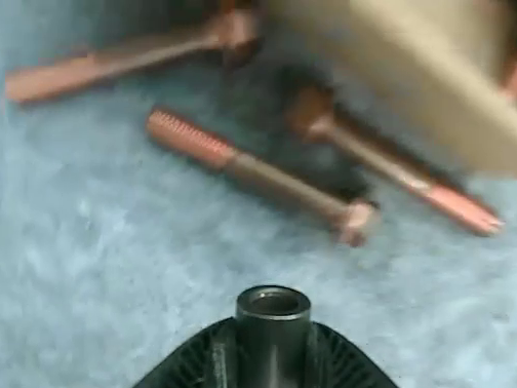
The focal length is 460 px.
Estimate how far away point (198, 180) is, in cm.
14.5
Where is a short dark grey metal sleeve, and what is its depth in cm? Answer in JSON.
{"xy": [274, 322], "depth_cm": 10.9}
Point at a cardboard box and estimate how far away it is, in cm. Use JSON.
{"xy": [431, 56], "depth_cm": 9.1}
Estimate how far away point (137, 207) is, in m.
0.15
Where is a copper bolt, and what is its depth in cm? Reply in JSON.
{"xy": [351, 220], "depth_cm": 13.3}
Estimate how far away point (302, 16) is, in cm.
12.1
